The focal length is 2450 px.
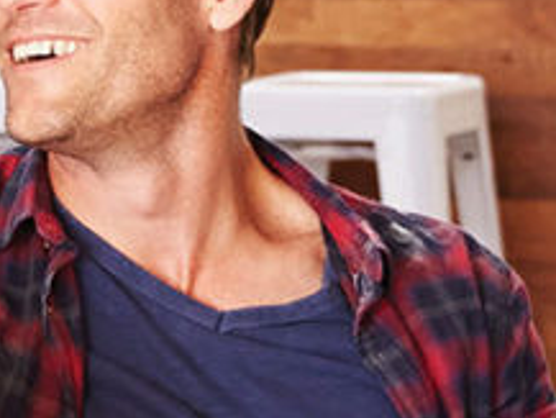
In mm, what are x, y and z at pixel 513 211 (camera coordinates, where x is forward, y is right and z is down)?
(4225, 402, 4)

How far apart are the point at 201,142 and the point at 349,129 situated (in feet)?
5.19

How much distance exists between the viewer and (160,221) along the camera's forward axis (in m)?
2.11

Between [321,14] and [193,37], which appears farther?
[321,14]

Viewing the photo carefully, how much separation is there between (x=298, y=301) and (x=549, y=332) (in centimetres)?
221

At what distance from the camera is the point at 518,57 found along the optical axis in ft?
13.7

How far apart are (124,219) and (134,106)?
0.10 meters

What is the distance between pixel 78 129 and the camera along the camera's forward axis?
2.05 m

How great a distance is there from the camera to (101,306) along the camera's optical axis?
2053 mm

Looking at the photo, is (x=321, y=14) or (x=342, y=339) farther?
(x=321, y=14)

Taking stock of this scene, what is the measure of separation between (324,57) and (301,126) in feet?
1.81

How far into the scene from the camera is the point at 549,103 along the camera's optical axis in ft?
13.7

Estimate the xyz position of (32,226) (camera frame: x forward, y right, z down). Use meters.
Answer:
(2.04, -0.20, 0.02)

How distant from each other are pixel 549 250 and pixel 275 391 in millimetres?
2245

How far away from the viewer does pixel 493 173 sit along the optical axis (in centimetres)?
415

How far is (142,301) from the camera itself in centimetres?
206

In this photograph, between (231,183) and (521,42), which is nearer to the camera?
(231,183)

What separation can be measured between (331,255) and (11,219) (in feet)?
0.92

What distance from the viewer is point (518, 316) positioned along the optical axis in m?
2.16

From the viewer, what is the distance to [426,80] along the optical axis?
12.9ft

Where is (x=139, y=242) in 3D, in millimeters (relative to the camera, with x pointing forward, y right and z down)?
(2104, -119, 29)
